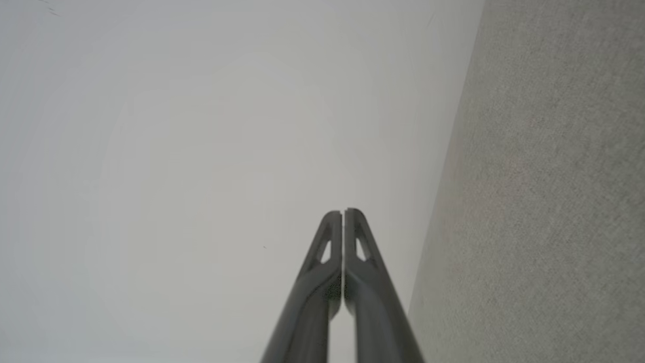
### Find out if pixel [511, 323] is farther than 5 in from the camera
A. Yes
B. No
A. Yes

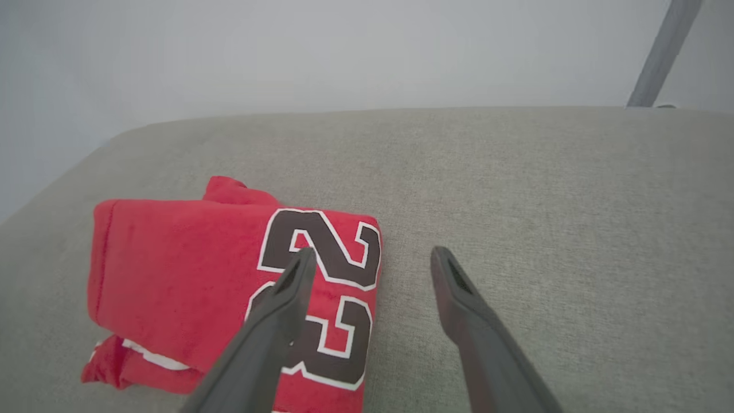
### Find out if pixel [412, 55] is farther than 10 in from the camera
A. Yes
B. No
A. Yes

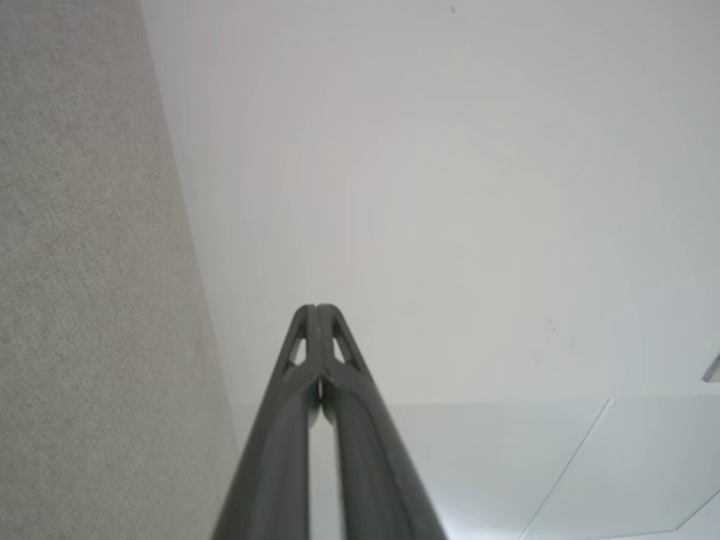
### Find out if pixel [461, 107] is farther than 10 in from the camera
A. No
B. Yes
B. Yes

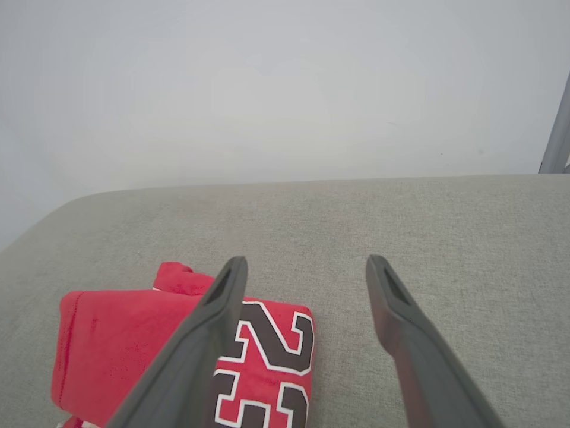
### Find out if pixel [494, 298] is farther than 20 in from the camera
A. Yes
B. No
B. No

